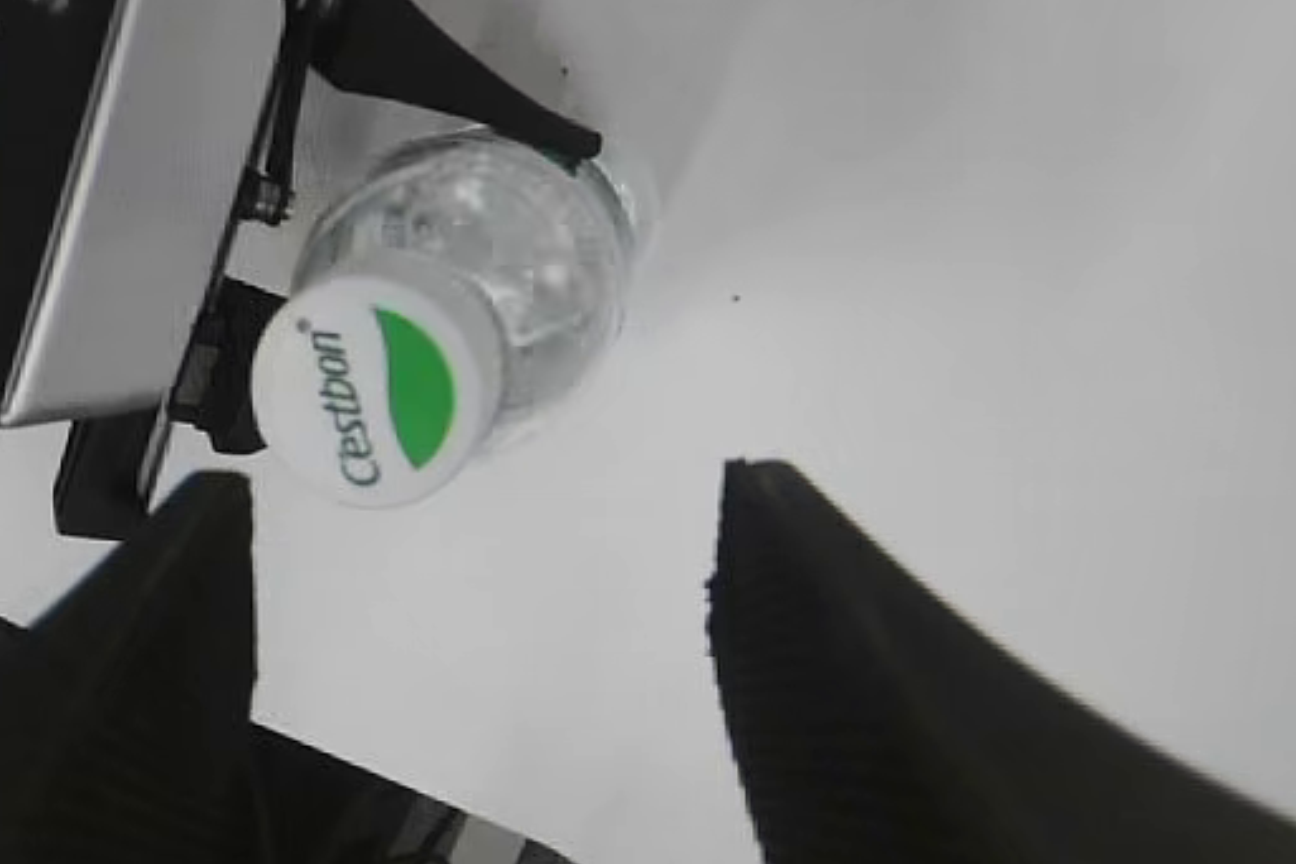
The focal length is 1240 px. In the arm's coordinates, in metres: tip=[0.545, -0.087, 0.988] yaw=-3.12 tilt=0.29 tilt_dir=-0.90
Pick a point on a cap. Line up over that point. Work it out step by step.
Cap: at (377, 390)
Going straight down, the gripper lands at: (587, 314)
Gap right in the image: about -0.020 m
Gap up in the image: about 0.007 m (measured in the arm's xy plane; from this camera angle, the point appears below the landing spot)
Image right, in the arm's axes = (cos(yaw), sin(yaw)) = (cos(-3.12), sin(-3.12)) = (-1.000, -0.022)
Image up, in the arm's axes = (-sin(yaw), cos(yaw)) = (0.022, -1.000)
Move = gap right * image right + gap up * image up = -0.020 * (-1.000, -0.022) + 0.007 * (0.022, -1.000) = (0.020, -0.007) m
Goal = tip + move = (0.545, -0.087) + (0.020, -0.007) = (0.565, -0.094) m
Distance to move = sqrt(0.020^2 + (-0.007)^2) = 0.021 m
Lined up before the move (within 0.02 m)? 0.021 >= 0.02, so no
